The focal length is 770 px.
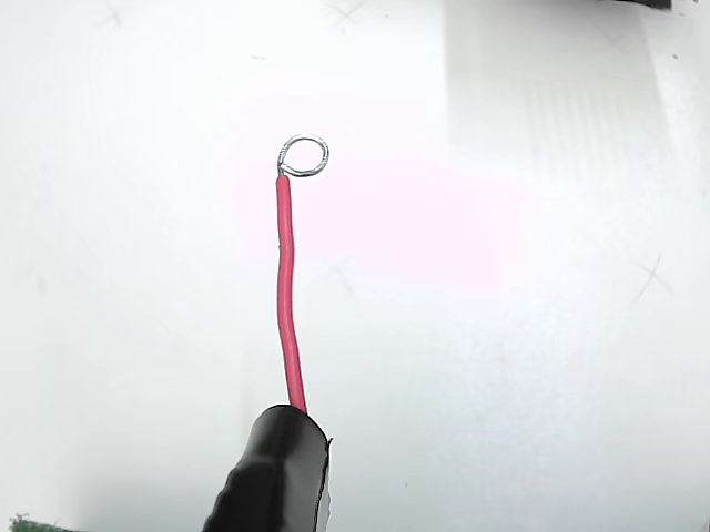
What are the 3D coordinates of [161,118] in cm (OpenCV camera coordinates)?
(-8.5, -6.0, 28.7)

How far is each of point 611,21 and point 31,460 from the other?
295mm

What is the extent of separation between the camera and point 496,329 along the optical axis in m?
0.247

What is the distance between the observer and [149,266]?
0.259 meters

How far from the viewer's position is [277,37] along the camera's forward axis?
1.000 feet

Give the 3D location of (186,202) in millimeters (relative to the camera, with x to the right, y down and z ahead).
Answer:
(-68, -24, 270)

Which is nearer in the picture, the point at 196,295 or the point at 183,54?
the point at 196,295

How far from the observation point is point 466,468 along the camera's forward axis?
22.7 centimetres

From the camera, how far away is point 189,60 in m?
0.301

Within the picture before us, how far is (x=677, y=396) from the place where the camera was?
9.23 inches

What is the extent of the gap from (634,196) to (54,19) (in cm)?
27.2

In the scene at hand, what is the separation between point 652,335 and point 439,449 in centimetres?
8.3

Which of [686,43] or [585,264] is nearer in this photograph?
[585,264]

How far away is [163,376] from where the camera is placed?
24.1 cm

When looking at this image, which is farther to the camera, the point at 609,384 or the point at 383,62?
the point at 383,62

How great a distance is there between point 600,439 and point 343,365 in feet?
0.283

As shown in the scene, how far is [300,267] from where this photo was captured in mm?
257

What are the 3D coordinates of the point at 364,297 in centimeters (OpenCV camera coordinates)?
(-0.4, 0.9, 25.3)

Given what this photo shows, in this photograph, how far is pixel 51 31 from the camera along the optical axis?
314 millimetres

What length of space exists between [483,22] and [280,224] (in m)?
0.126
